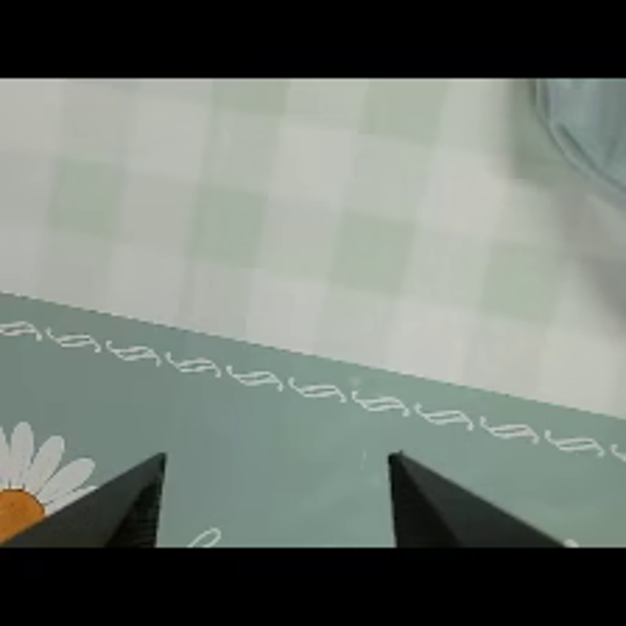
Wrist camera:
> am i right that point (426, 350) is further from camera than point (54, 526)
(Y/N)
Y
> Tell me the distance from the viewpoint to point (462, 415).
around 0.358 metres
> How far off is point (585, 300) from whoever took this picture?
around 0.340 metres
> what's the real distance point (199, 507) to point (261, 104)
around 0.231 metres
> Judging from the image, how far is point (426, 350) from point (585, 300)?
around 0.086 metres
> Tell me the distance from the viewpoint to point (199, 507).
around 0.383 metres
> what depth is point (261, 104) at
around 0.338 metres
